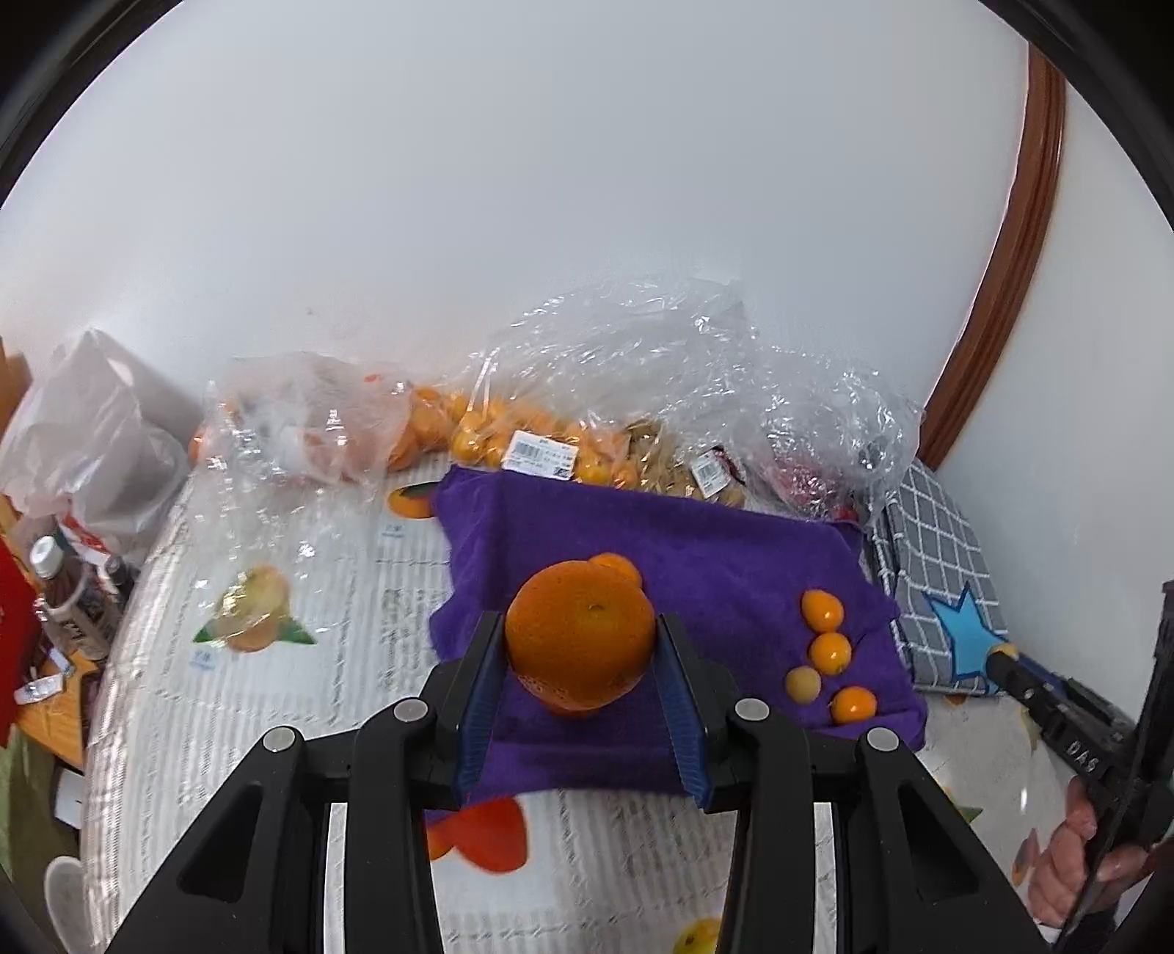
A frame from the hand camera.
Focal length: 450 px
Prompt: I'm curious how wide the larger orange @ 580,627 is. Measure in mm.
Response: 38 millimetres

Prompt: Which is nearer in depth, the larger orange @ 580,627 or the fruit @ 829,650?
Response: the larger orange

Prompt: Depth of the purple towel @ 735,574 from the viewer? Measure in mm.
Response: 360 millimetres

